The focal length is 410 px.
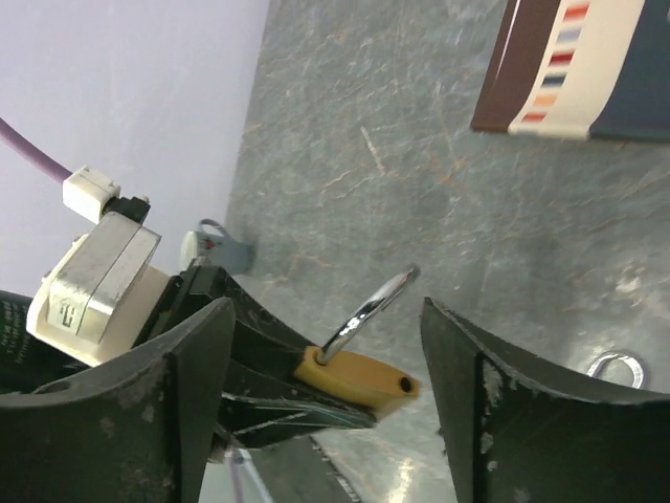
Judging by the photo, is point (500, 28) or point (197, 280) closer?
point (197, 280)

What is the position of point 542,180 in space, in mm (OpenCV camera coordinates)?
(136, -46, 263)

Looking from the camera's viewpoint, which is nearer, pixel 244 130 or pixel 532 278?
pixel 532 278

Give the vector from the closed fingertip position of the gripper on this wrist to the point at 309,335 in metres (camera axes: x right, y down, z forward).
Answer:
(-0.026, 0.075, 0.322)

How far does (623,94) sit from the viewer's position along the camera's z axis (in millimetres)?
227

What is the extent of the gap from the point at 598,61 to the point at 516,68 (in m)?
0.054

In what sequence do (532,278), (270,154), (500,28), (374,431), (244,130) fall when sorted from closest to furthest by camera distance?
(532,278)
(500,28)
(374,431)
(270,154)
(244,130)

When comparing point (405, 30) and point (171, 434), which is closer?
point (171, 434)

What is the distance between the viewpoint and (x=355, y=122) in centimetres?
43.8

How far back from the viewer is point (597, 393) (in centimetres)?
6.5

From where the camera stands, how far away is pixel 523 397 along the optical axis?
72mm

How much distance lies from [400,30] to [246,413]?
0.364 metres

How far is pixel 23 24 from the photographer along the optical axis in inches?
22.64

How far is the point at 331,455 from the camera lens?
416 mm

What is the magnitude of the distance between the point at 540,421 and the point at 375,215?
1.104 ft

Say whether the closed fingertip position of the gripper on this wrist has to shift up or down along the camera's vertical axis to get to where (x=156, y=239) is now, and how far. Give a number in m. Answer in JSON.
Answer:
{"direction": "up", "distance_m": 0.026}

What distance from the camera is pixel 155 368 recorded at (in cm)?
8.6

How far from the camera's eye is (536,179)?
0.267 metres

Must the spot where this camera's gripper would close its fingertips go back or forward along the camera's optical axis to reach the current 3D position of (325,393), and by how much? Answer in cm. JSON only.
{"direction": "forward", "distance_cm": 7.4}

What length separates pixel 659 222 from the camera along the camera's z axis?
0.689 feet

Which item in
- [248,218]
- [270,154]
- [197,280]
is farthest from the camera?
[248,218]

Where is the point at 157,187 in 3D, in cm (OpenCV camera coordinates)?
(-31.5, -11.7, 73.1)

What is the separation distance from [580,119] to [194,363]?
249mm

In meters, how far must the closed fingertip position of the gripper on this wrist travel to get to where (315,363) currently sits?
0.072

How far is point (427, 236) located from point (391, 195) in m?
0.062

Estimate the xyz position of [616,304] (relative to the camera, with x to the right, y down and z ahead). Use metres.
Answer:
(0.155, 0.028, 0.222)

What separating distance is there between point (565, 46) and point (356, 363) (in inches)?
9.32
